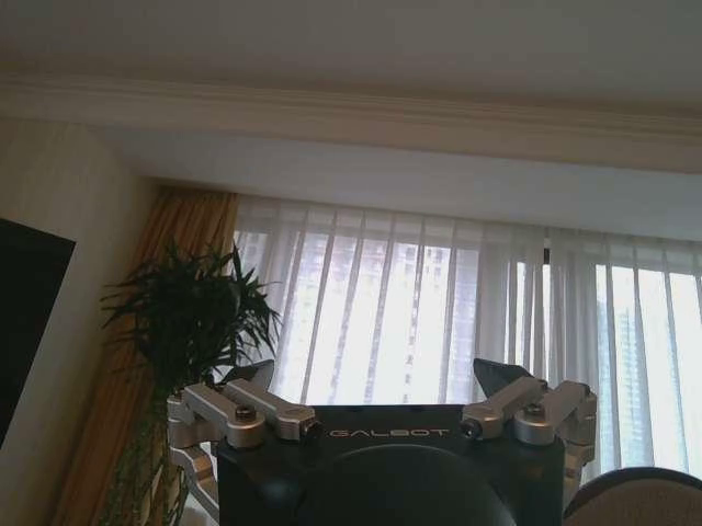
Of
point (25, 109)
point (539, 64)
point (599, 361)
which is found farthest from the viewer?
point (599, 361)

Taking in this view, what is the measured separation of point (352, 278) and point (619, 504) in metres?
1.668

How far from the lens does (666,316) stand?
8.153 ft

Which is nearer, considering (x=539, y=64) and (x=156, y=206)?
(x=539, y=64)

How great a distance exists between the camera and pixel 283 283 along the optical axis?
2705 millimetres

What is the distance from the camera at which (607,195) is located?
2.049m

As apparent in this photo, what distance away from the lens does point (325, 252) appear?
8.945 feet

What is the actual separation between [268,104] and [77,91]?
97.4 cm

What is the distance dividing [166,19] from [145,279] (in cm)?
104.1

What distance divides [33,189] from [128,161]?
0.528 m

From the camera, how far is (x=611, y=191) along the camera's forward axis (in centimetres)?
200.9

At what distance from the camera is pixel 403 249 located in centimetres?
270.1

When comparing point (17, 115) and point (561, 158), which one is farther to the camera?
point (17, 115)

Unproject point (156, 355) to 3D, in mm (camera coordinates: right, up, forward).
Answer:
(-818, -366, 1788)

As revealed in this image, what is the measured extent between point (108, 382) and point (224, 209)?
1202 mm

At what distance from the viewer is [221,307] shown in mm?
1792

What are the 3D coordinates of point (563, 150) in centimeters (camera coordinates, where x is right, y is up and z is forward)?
(89.7, 50.0, 183.8)

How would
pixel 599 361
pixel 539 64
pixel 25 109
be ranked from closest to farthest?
1. pixel 539 64
2. pixel 25 109
3. pixel 599 361

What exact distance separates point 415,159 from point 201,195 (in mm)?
1475

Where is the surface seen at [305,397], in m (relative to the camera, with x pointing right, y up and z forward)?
(-0.267, -0.726, 2.417)

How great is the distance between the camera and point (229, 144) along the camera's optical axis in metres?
2.090

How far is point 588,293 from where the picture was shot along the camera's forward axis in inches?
101.15

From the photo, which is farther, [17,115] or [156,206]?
[156,206]
